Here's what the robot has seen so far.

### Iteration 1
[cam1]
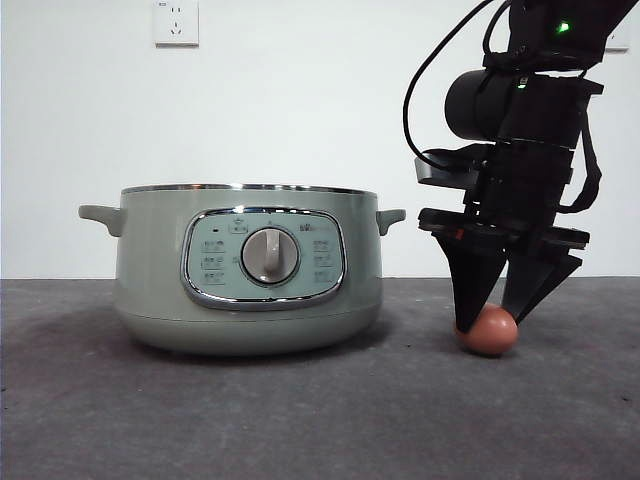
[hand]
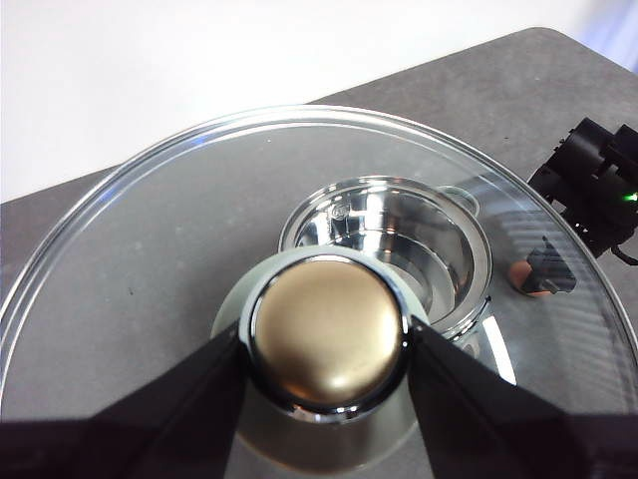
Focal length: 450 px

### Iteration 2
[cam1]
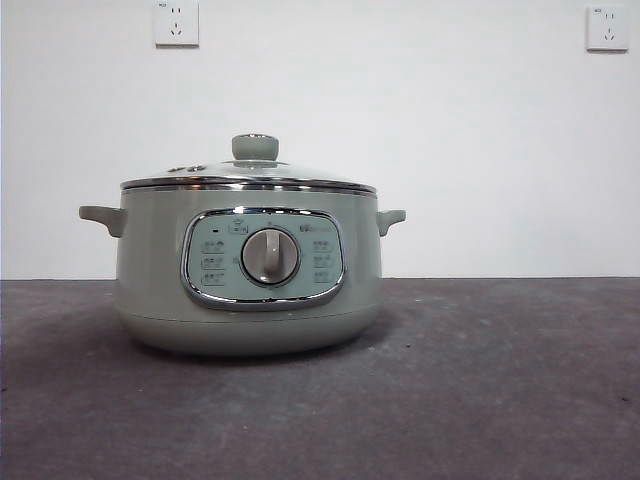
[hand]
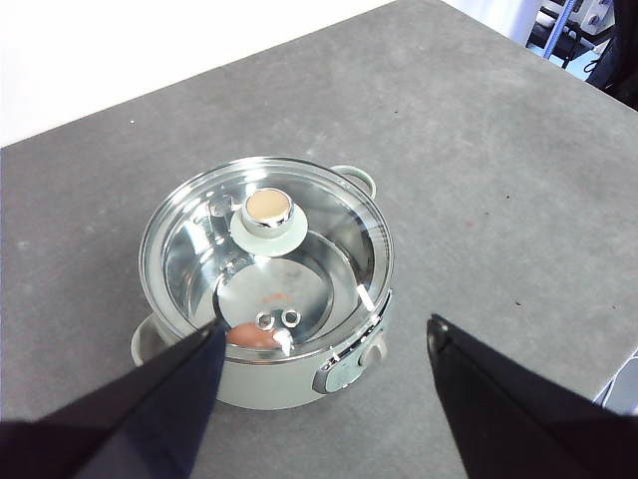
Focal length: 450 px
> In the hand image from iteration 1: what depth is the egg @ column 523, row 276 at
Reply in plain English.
Somewhere near 23.8 inches.
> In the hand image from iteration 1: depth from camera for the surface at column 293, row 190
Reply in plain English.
That's 30.1 inches.
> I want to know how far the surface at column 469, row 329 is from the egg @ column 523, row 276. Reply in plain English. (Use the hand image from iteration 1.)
~7.2 inches
